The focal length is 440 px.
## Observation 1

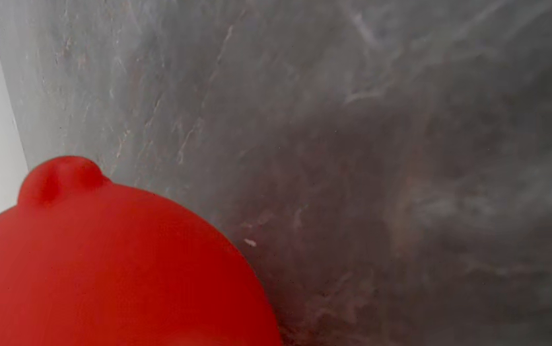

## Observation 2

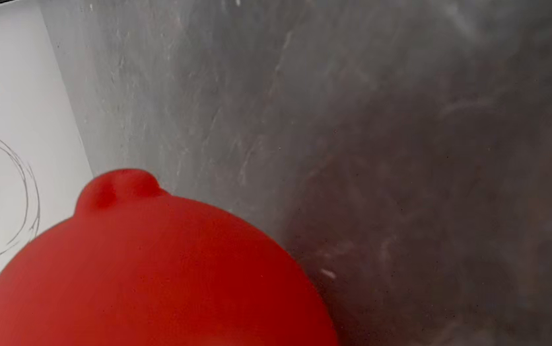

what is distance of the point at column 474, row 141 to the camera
I'd say 8.0 centimetres.
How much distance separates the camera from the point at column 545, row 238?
Roughly 7.4 centimetres.
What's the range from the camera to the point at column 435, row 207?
8.9 centimetres or so.
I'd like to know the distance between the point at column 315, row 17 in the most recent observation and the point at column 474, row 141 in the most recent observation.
Somewhere around 4.2 centimetres.
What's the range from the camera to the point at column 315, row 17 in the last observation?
10.4 centimetres from the camera.
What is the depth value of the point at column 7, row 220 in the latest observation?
It's about 56.4 centimetres away.
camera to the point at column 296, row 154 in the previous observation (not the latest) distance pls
The camera is 11.4 centimetres from the point at column 296, row 154 in the previous observation (not the latest).
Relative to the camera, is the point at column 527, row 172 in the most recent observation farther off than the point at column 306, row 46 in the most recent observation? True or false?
False.
